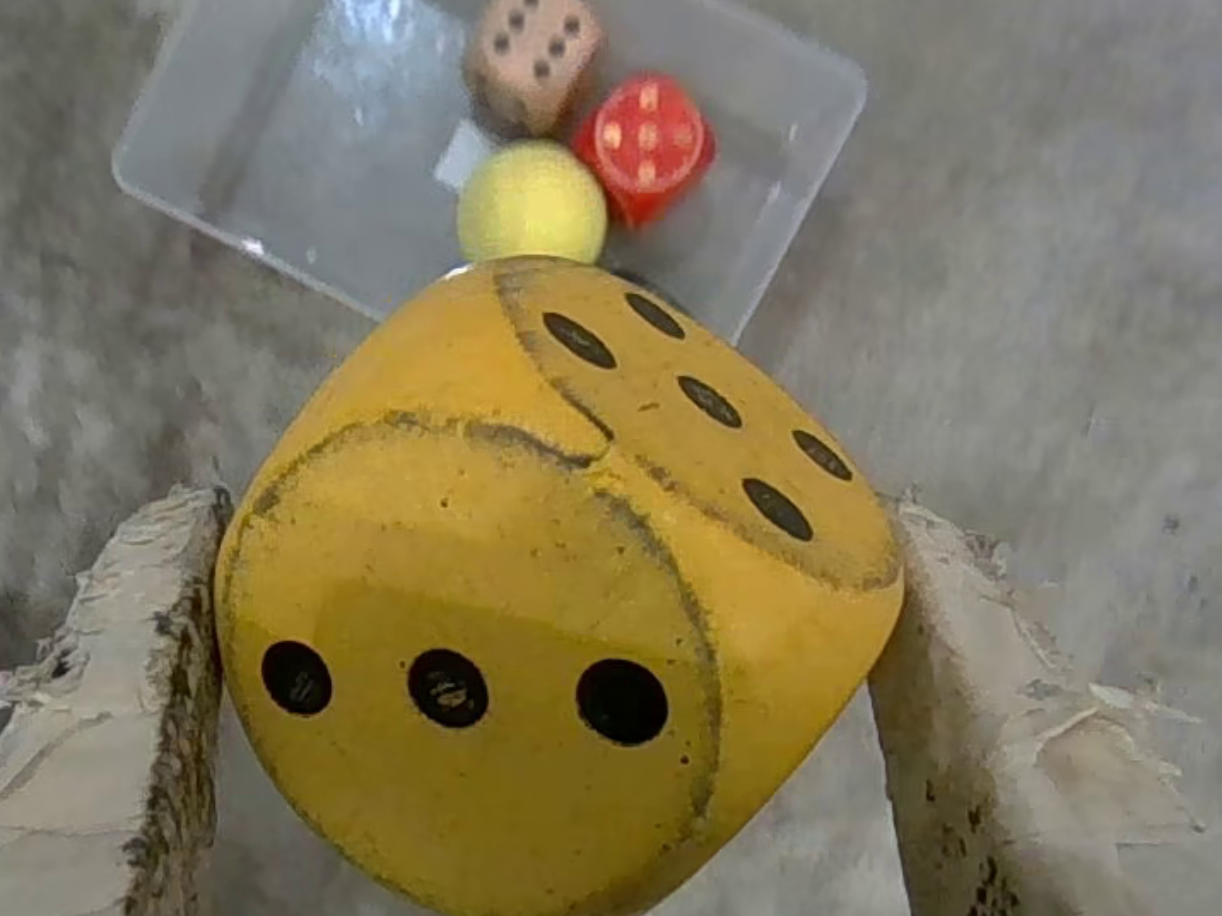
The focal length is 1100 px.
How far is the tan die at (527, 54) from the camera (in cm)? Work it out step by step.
True span ≈ 5.1 cm
Edges: (473, 36), (586, 75)
Apparent span = √((586 - 473)² + (75 - 36)²) = 120 px
Distance from the camera = focal length × true span / apparent span = 1100 × 5.1 / 120 = 46.8 cm
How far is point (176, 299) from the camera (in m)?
0.529
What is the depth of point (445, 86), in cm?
51.2
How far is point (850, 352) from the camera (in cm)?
51.3
